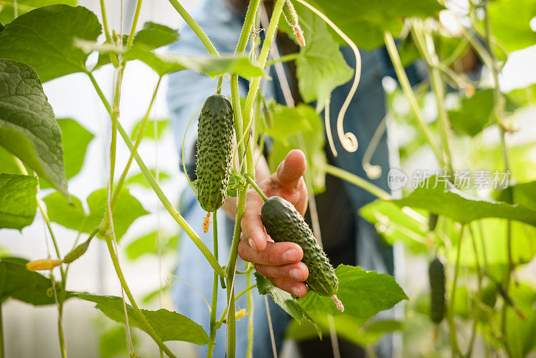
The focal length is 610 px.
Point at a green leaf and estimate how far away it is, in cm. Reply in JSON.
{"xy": [180, 60], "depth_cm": 43.1}
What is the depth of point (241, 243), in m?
0.58
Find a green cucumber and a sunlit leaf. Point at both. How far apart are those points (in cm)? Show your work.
Green cucumber: at (214, 151), depth ≈ 52.7 cm
Sunlit leaf: at (154, 318), depth ≈ 59.5 cm
Gap across the image ≈ 17.2 cm
Depth gap = 59.5 - 52.7 = 6.8 cm
Distance = sqrt(gap across the image^2 + depth gap^2) = sqrt(17.2^2 + 6.8^2) = 18.5 cm
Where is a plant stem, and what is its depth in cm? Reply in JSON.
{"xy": [160, 192], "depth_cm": 57.1}
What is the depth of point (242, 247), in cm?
56.9
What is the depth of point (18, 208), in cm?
65.0
